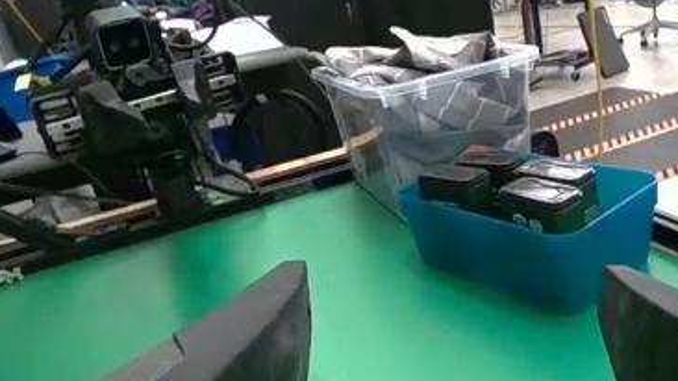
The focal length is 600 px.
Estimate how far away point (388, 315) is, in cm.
46.7
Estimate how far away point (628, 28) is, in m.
5.126
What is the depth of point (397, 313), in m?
0.468
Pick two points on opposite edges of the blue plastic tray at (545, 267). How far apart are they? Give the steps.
Physical size: about 19.0 cm
Edge pixels: (421, 256), (651, 231)
Size in pixels = sqrt((651 - 421)^2 + (256 - 231)^2) = 231 px
